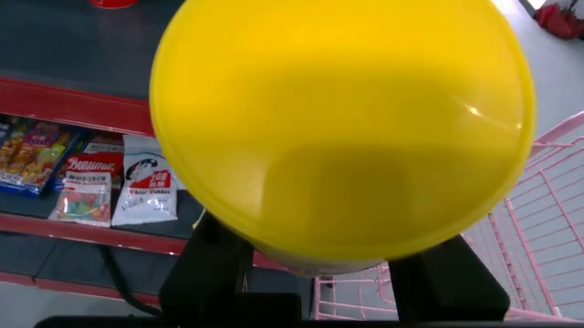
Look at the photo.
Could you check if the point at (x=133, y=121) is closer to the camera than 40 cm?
yes
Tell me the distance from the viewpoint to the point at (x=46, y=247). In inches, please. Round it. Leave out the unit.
39
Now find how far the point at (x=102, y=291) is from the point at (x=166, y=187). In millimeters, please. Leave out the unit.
554
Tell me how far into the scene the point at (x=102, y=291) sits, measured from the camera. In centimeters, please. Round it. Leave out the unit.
97
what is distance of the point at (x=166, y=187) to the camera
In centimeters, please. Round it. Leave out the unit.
68
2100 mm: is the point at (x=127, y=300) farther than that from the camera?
no
